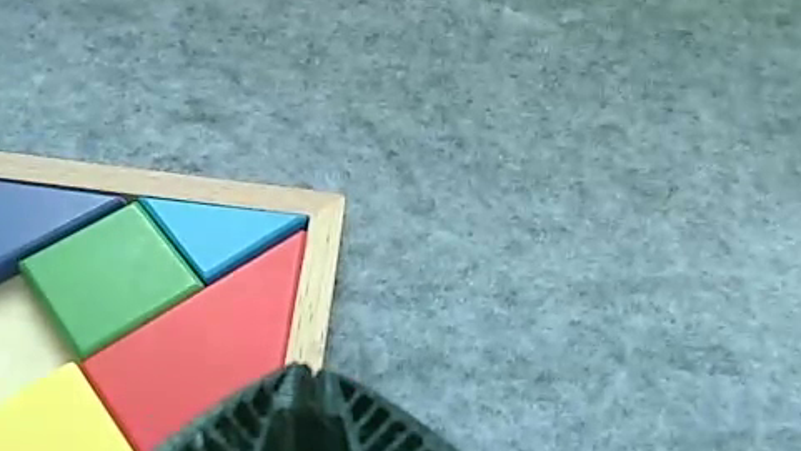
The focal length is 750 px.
<question>How much is the width of the green square @ x=115, y=273? Answer in millimetres. Leave out the unit.</question>
<answer>33</answer>
<question>distance from camera to the green square @ x=115, y=273? Answer in millimetres. Leave out the unit.</question>
<answer>195</answer>
